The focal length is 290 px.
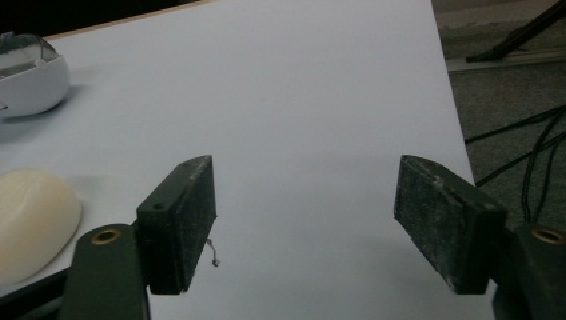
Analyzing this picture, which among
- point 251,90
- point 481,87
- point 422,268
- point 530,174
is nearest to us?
point 422,268

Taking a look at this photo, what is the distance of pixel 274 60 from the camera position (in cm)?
24.8

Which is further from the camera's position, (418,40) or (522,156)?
(522,156)

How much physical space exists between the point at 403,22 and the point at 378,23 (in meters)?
0.020

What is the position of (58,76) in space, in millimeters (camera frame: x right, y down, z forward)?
(-236, -88, 303)

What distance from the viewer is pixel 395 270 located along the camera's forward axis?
11.5 centimetres

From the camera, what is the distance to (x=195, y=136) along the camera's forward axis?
0.208m

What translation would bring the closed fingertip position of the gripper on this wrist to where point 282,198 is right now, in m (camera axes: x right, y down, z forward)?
(-0.009, 0.014, 0.040)

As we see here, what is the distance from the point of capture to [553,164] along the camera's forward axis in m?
0.803

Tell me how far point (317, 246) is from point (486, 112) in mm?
1098

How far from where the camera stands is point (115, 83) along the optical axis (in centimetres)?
31.8

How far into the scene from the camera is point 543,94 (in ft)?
3.139

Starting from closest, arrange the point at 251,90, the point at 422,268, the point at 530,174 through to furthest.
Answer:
1. the point at 422,268
2. the point at 251,90
3. the point at 530,174

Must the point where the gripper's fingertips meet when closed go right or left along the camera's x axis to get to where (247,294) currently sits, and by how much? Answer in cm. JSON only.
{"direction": "left", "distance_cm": 2.4}

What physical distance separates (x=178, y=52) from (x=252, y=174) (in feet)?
0.742

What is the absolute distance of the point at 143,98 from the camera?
0.273m

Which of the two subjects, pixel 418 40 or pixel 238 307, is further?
pixel 418 40

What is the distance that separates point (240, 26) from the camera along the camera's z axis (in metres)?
0.324

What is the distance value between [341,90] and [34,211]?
194mm

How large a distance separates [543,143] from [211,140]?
104.5cm

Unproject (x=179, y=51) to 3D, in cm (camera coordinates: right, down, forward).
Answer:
(-11.6, -12.3, 32.7)

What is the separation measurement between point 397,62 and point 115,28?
0.491 metres

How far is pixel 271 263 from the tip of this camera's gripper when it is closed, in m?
0.046

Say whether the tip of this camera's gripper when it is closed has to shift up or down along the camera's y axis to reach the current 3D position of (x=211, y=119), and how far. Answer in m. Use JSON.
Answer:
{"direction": "up", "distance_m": 0.037}

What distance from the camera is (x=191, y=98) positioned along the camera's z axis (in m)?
0.247

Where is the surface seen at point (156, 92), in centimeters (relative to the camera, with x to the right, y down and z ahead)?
(-11.8, -6.3, 27.2)
